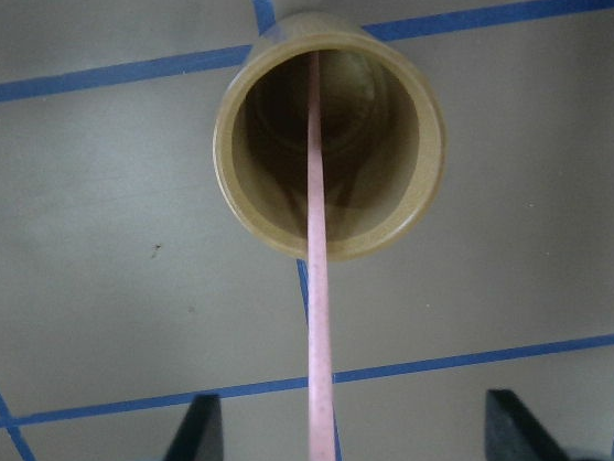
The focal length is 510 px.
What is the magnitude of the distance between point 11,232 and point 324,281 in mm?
242

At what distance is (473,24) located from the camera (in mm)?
278

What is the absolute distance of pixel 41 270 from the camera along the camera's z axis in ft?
1.11

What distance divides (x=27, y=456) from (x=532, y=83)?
0.46 m

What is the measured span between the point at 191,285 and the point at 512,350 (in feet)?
0.78

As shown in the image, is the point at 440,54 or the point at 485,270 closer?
the point at 440,54

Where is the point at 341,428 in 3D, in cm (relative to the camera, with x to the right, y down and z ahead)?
(2.7, 15.7, 40.8)

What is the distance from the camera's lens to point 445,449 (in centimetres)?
42.2

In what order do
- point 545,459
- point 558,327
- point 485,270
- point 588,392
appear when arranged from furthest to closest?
point 588,392
point 558,327
point 485,270
point 545,459

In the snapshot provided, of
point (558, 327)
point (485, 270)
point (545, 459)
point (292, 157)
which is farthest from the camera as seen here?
point (558, 327)

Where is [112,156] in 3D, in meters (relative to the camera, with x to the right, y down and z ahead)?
(-0.115, -0.044, 0.305)

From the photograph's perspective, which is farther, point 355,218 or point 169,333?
point 169,333

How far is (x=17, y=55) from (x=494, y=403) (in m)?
0.29

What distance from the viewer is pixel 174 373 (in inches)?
14.90

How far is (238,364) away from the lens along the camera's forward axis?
1.235ft

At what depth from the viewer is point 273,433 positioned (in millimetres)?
408

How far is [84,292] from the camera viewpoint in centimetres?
34.6

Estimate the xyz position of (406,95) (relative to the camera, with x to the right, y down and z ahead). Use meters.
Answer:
(0.037, -0.050, 0.190)

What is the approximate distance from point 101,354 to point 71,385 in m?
0.04

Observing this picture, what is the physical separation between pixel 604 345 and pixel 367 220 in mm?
279

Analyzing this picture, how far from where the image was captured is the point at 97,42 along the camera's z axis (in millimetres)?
277

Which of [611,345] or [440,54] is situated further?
[611,345]

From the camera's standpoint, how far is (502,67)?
0.29 meters
